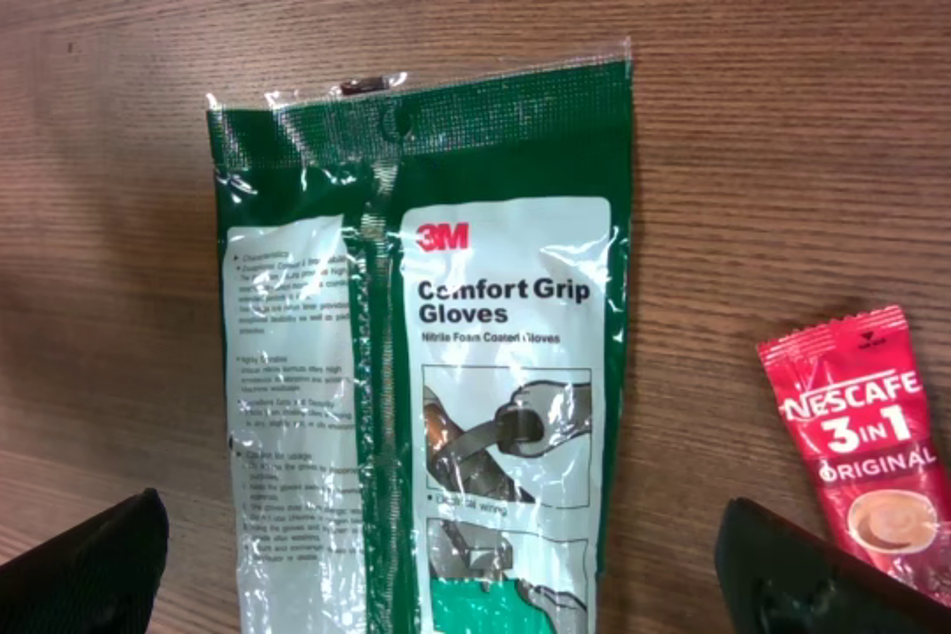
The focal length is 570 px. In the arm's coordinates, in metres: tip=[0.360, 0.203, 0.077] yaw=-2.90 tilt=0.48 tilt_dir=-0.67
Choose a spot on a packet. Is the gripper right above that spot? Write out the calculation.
Packet: at (840, 367)
Where the gripper would land: (517, 425)
Error right in the picture: about 0.080 m
Error up in the picture: about 0.019 m
Picture right, in the arm's axes = (cos(yaw), sin(yaw)) = (cos(-2.90), sin(-2.90)) = (-0.971, -0.239)
Picture up, in the arm's axes = (-sin(yaw), cos(yaw)) = (0.239, -0.971)
Move = error right * picture right + error up * picture up = 0.080 * (-0.971, -0.239) + 0.019 * (0.239, -0.971) = (-0.073, -0.038) m
Target = tip + move = (0.360, 0.203) + (-0.073, -0.038) = (0.287, 0.165) m
Length of the move = sqrt((-0.073)^2 + (-0.038)^2) = 0.082 m
Lined up (within 0.02 m)? 0.082 >= 0.02, so no
